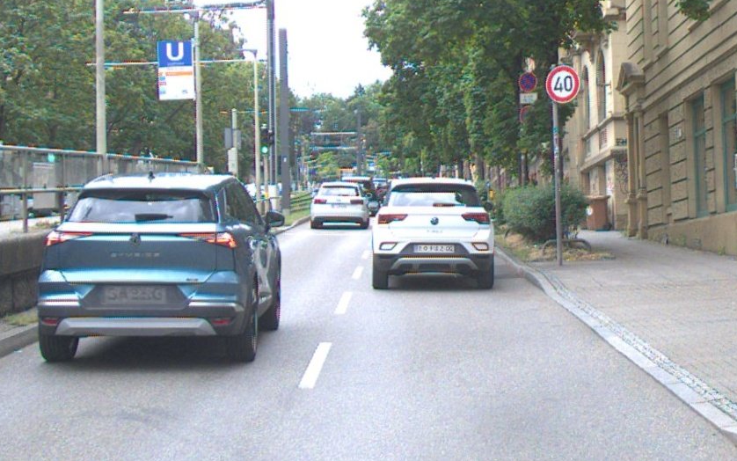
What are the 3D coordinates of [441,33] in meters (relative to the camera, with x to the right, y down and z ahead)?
(1.45, -3.67, 27.79)

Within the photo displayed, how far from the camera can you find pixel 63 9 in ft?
215

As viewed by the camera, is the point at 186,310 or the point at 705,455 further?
the point at 186,310

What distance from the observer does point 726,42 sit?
2487cm

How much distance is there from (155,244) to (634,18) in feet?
82.6

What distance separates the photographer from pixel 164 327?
36.4 feet

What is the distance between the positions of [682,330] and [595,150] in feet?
93.5

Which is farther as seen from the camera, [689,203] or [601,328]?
[689,203]

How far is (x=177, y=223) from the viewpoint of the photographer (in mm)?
11226

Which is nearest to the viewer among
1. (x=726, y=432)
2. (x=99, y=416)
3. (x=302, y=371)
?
(x=726, y=432)

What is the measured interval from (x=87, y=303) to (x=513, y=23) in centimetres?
1717

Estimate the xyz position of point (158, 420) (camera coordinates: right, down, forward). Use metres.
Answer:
(-1.34, 1.17, 9.38)

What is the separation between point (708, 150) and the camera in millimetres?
28443

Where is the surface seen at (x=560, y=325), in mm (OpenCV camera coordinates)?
(2089, 983, 15377)

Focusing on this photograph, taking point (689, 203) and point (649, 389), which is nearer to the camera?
point (649, 389)

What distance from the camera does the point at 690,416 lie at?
9170 mm

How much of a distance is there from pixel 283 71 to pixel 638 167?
24697 mm

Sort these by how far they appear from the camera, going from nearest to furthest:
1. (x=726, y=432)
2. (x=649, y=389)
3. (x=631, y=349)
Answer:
(x=726, y=432) < (x=649, y=389) < (x=631, y=349)

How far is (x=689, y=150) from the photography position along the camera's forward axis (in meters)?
28.3

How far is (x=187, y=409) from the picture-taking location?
9.93m

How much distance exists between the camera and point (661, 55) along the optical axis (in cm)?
3085

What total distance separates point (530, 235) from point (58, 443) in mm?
21297

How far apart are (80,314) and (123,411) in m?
1.50
